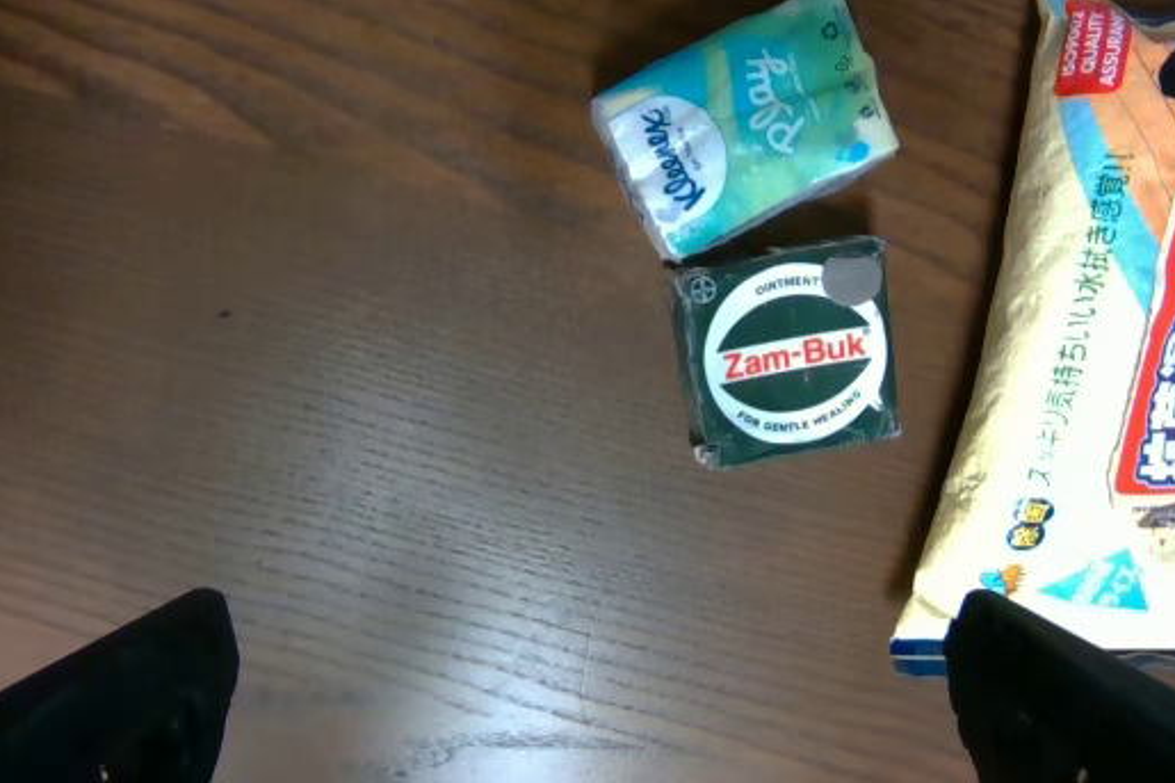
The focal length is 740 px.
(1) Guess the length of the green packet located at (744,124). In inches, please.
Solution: 3.0 inches.
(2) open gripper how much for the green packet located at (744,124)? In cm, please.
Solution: 5.0 centimetres.
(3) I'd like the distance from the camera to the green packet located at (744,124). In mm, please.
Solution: 203 millimetres.
